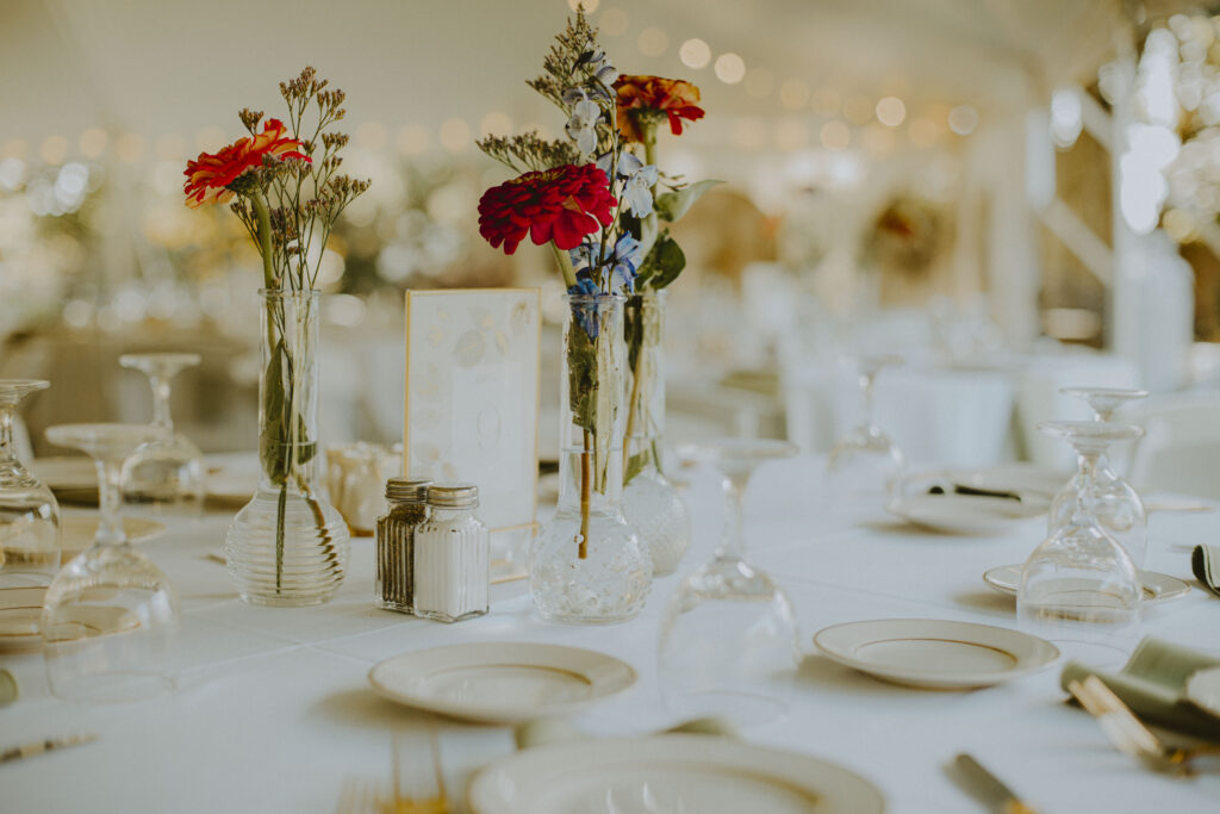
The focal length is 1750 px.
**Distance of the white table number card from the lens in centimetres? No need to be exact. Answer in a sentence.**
From where the picture was taken, the white table number card is about 122 cm away.

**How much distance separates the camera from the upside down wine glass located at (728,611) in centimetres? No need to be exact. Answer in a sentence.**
Seen from the camera, the upside down wine glass located at (728,611) lies at a depth of 95 cm.

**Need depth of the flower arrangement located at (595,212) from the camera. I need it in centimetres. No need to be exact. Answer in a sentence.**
The camera sees the flower arrangement located at (595,212) at a depth of 107 cm.

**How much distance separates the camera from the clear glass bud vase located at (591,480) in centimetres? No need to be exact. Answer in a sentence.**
The clear glass bud vase located at (591,480) has a depth from the camera of 111 cm.

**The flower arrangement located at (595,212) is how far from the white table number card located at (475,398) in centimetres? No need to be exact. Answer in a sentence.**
Measured in 3D, the distance from the white table number card located at (475,398) to the flower arrangement located at (595,212) is 21 cm.

